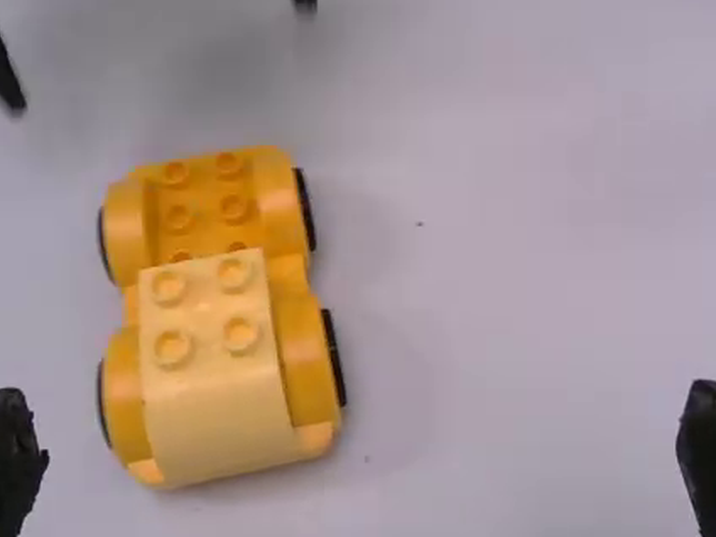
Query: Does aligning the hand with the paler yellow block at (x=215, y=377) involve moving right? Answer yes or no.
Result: No.
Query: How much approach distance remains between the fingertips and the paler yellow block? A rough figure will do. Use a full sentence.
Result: The paler yellow block lies ahead of the gripper tips, along the gripper axis, by 5 cm.
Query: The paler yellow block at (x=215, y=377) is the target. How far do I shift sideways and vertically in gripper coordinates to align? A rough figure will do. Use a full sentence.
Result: The sideways and vertical offset from the gripper's axis to the paler yellow block at (x=215, y=377) is 3 cm to the left and 3 cm down.
